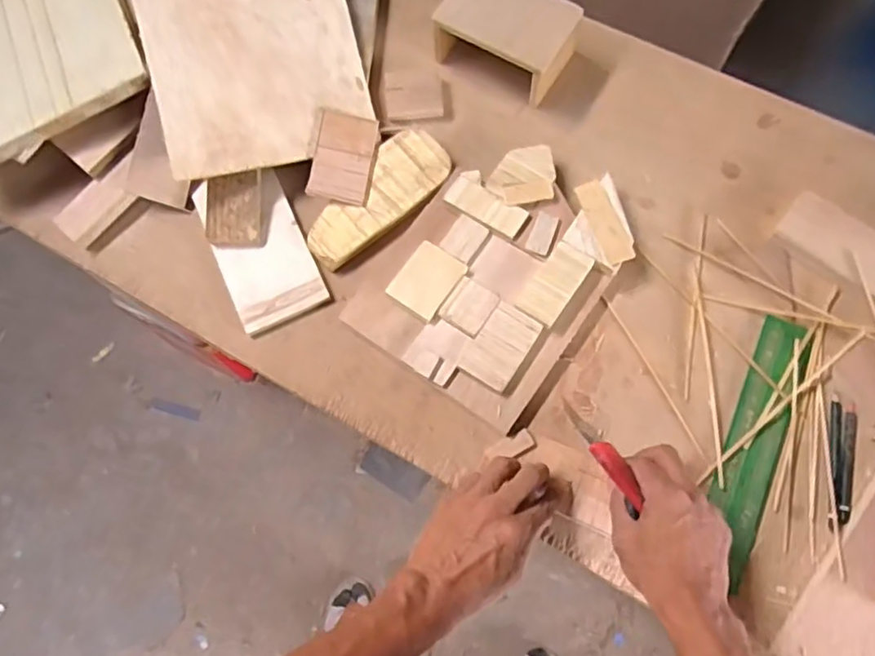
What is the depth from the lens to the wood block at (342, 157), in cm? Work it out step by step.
Opposite edges: (351, 115), (331, 200)
Actual span across the view: about 8.9 cm
Span in the image = sqrt((351 - 331)^2 + (200 - 115)^2) = 87 px
Focal length: about 620 px
Distance = focal length * actual span / span in the image = 620 * 8.9 / 87 = 63.4 cm
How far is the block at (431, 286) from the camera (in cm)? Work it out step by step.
Opposite edges: (447, 252), (406, 307)
Actual span across the view: about 6.5 cm
Span in the image = sqrt((447 - 406)^2 + (307 - 252)^2) = 69 px
Distance = focal length * actual span / span in the image = 620 * 6.5 / 69 = 58.4 cm
